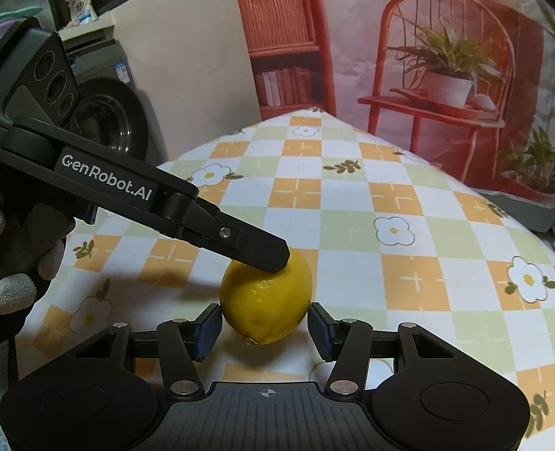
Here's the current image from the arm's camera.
Can you estimate how far the spot at (176, 266) is from the spot at (151, 135)? [mm] Just the number.

1179

Where along the depth axis is the spot at (176, 266), counting from the camera? [mm] Just the number.

239

How far would I have to move to get from the spot at (248, 314) to the spot at (146, 314) in a straight line? [mm] Just the number.

129

